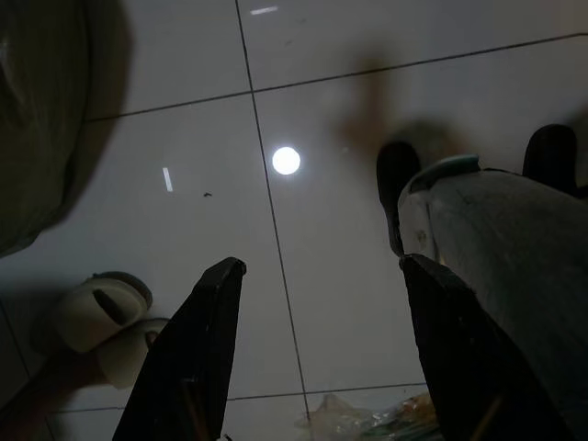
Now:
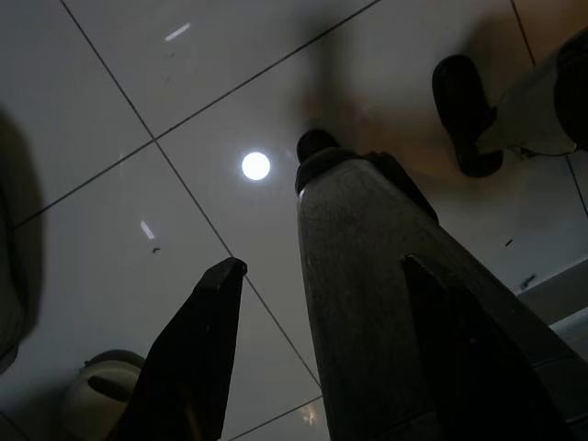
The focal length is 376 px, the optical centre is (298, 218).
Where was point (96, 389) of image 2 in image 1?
[98, 302]
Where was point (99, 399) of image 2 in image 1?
[96, 313]
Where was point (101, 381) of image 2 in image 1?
[105, 298]
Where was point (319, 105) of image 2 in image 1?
[416, 121]
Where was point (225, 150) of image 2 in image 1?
[312, 128]
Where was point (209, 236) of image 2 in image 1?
[262, 201]
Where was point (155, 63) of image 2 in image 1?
[284, 23]
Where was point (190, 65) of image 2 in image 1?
[315, 38]
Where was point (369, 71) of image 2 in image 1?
[476, 108]
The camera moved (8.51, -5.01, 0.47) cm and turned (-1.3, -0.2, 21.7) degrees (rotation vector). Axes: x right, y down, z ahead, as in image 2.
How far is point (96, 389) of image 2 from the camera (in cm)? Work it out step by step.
In image 1: (98, 302)
Lens distortion: small
With the camera's turn undone = (98, 302) rotated by (1.3, 0.2, -21.7) degrees = (144, 360)
Parallax in x = 144 − 96 = 48 px
Pixels from centre = 144 − 298 = -154 px
Depth = (focal length × move right − pixels from centre × move ahead) ÷ parallax = (376 × 8.51 − (-154) × 0.47) ÷ 48 = (3199.76 − (-72.38)) ÷ 48 = 3272.14 ÷ 48 = 68.2 cm
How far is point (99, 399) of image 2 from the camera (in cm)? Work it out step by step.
In image 1: (96, 313)
Lens distortion: small
With the camera's turn undone = (96, 313) rotated by (1.3, 0.2, -21.7) degrees = (147, 371)
Parallax in x = 147 − 99 = 48 px
Pixels from centre = 147 − 298 = -151 px
Depth = (focal length × move right − pixels from centre × move ahead) ÷ parallax = (376 × 8.51 − (-151) × 0.47) ÷ 48 = (3199.76 − (-70.97)) ÷ 48 = 3270.73 ÷ 48 = 68.1 cm
